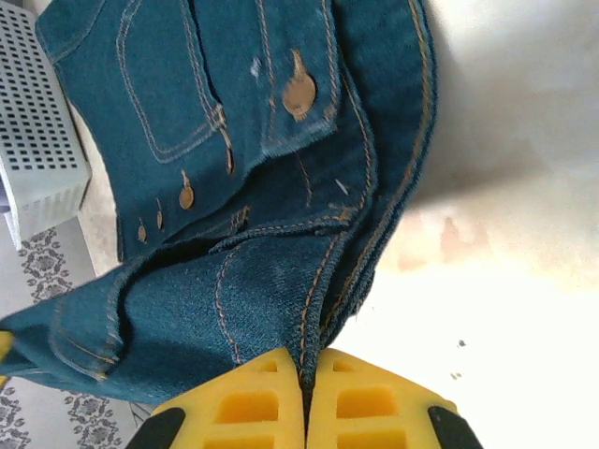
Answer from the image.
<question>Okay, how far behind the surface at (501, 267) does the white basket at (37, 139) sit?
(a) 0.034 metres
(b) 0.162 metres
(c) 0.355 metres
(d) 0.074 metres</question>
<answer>c</answer>
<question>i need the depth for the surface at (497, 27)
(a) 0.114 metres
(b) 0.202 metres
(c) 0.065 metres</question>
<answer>a</answer>
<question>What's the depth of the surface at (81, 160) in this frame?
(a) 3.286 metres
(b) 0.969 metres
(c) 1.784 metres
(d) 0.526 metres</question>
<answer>d</answer>
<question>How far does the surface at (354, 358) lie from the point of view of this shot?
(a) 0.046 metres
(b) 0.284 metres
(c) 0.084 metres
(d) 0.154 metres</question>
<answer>c</answer>
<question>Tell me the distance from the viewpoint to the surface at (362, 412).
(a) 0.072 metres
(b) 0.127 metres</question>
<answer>a</answer>
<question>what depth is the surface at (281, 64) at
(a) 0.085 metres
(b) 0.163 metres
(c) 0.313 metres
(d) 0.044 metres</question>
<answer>b</answer>
